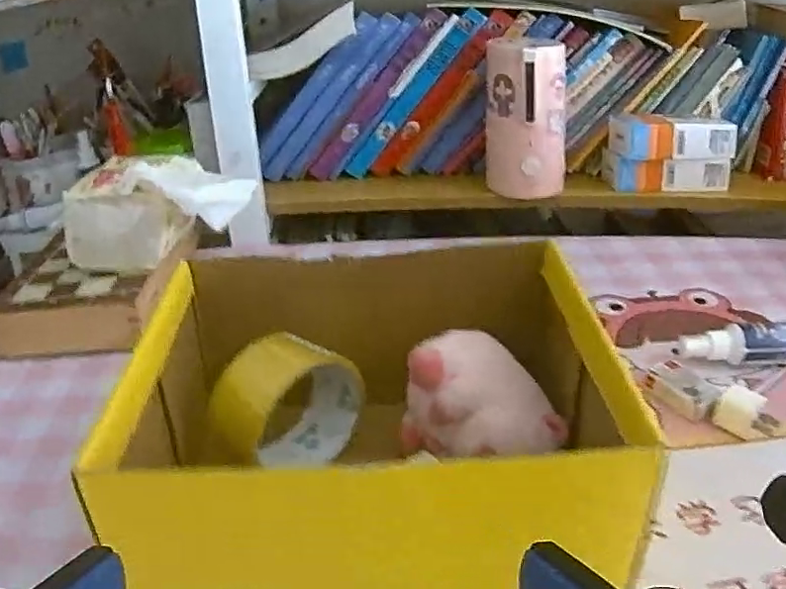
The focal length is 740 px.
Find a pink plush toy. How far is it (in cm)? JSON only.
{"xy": [477, 408], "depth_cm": 40.5}
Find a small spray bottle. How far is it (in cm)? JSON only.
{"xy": [746, 343], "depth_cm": 50.0}
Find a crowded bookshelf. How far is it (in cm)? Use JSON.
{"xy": [436, 99], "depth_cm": 77.6}
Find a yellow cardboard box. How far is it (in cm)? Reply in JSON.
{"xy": [373, 546], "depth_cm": 29.8}
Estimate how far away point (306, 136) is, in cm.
81.0
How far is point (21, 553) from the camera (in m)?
0.413
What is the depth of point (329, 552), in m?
0.302
